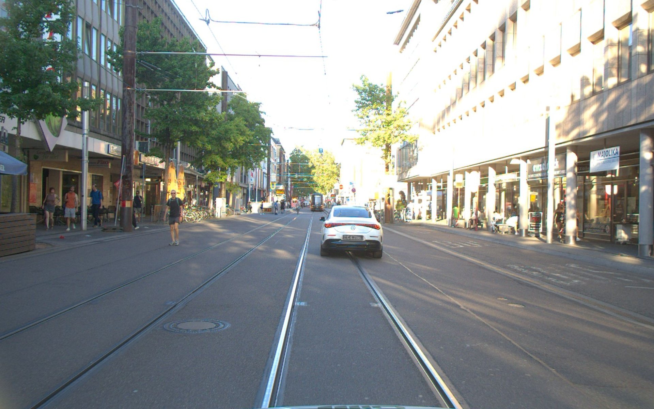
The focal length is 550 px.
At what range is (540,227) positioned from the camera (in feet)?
89.0

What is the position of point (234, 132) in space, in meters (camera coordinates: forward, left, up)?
(43.58, 7.78, 5.18)

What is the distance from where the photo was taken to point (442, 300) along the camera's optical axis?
911cm

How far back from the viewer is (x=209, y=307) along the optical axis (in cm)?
804

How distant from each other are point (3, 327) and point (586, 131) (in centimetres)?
1967

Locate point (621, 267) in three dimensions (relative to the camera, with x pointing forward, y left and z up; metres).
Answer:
(14.47, -7.60, -1.67)

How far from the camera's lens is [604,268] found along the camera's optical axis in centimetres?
1430

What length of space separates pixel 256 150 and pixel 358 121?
1399 cm

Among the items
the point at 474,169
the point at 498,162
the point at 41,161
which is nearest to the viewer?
the point at 41,161

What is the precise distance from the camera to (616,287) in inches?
444

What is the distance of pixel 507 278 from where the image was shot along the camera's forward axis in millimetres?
12591

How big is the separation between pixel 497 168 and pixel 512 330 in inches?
1262

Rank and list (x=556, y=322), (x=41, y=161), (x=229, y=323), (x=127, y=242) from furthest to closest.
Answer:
(x=41, y=161)
(x=127, y=242)
(x=556, y=322)
(x=229, y=323)

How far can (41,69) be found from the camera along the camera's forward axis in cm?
1573

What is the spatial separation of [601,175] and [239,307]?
69.5ft

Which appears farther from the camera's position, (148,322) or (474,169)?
(474,169)

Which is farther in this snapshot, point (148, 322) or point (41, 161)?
point (41, 161)

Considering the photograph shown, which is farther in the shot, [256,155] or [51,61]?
[256,155]

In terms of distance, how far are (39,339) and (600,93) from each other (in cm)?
1915

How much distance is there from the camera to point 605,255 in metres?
16.6

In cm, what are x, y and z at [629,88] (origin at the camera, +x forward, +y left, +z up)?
(1762, -954, 343)

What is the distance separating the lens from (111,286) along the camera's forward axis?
997 cm

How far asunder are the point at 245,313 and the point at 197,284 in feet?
10.0
